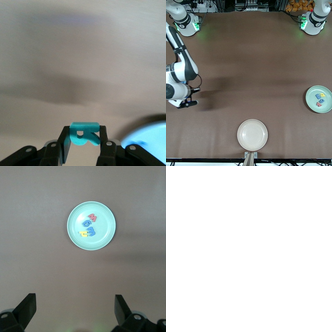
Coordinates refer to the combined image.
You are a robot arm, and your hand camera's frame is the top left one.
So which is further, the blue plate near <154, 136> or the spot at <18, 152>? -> The blue plate near <154, 136>.
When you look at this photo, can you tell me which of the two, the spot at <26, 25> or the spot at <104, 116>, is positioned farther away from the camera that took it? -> The spot at <104, 116>.
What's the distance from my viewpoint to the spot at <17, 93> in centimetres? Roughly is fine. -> Around 24 cm.
